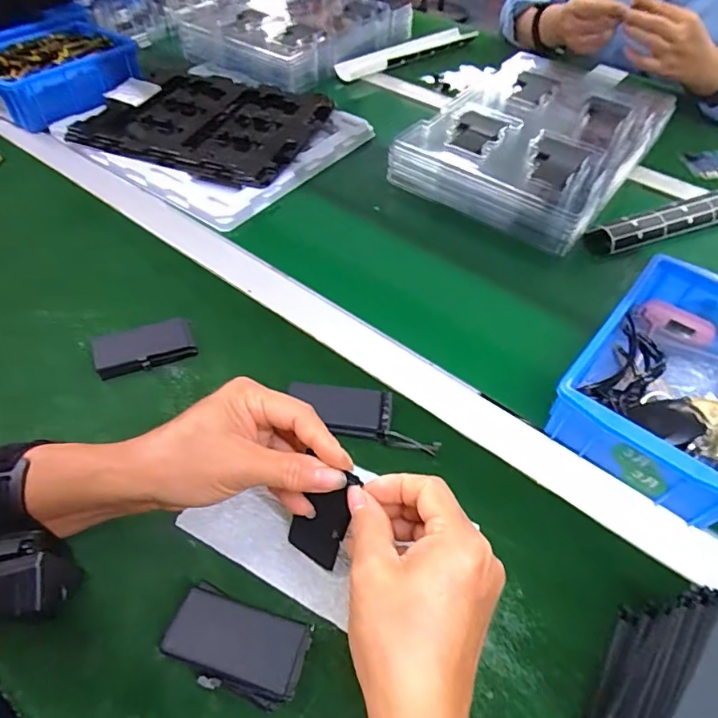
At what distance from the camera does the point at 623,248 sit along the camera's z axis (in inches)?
21.02

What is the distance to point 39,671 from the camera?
277 mm

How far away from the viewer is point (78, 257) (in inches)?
19.19

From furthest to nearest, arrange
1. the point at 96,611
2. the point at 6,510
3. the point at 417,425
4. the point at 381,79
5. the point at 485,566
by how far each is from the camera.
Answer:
the point at 381,79, the point at 417,425, the point at 96,611, the point at 6,510, the point at 485,566

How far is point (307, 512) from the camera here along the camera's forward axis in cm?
29.9

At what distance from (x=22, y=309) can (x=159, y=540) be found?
10.35 inches

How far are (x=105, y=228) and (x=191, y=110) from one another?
0.23 meters

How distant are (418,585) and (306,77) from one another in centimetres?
72.8

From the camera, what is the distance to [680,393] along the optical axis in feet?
1.34

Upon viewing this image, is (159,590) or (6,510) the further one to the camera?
(159,590)

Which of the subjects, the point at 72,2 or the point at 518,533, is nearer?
the point at 518,533

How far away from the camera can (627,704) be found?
25.0cm

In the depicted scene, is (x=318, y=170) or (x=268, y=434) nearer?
(x=268, y=434)

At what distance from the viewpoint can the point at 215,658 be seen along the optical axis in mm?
273

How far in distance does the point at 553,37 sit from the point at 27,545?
940 millimetres

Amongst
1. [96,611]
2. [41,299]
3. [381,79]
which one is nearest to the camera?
[96,611]

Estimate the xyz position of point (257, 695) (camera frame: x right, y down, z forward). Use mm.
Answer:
(-54, 179, 266)

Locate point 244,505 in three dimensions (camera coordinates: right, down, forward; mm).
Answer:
(-79, 101, 344)

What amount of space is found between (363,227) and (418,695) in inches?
20.25

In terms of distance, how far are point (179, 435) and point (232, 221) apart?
1.047ft

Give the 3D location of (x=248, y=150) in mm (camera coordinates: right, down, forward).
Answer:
(-133, -252, 602)

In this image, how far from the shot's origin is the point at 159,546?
32.4 cm

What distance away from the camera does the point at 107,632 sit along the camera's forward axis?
0.29 m
